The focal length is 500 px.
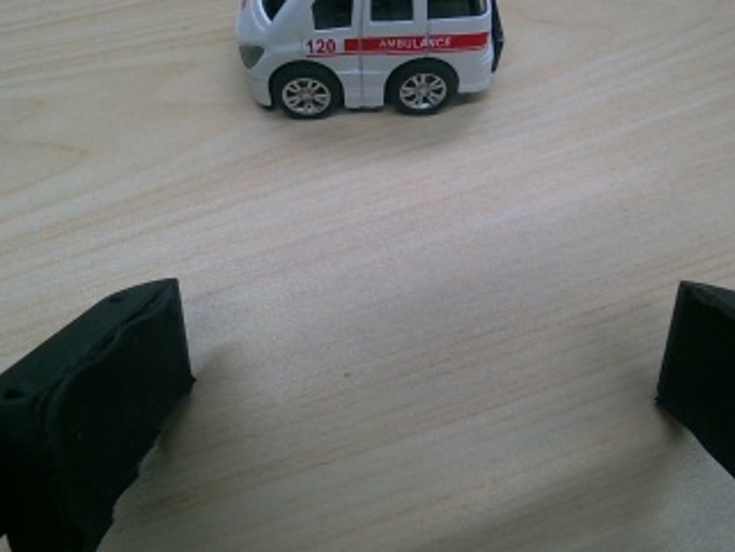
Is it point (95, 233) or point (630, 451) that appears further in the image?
point (95, 233)

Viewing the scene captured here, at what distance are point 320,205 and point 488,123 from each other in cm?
4.8

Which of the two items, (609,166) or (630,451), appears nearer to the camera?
(630,451)

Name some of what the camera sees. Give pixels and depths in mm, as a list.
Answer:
- toy ambulance (370, 54): 111 mm

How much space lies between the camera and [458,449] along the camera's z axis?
0.091 m

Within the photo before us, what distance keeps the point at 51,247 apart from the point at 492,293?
98mm

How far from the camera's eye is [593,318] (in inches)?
3.99

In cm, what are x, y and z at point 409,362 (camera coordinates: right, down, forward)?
(0.8, 1.7, 9.9)

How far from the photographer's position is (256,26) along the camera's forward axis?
111mm

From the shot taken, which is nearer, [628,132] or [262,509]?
[262,509]

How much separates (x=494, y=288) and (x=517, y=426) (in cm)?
2.9

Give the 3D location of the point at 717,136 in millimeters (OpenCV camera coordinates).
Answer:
(88, -35, 122)

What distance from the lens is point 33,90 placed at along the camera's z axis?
0.443 ft

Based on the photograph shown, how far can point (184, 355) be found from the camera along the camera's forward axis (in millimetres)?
89

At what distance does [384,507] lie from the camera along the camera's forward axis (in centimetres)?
8.7

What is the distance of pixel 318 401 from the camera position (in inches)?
3.76

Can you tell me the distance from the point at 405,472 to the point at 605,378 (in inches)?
1.69

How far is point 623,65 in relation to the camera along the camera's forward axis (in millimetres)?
134
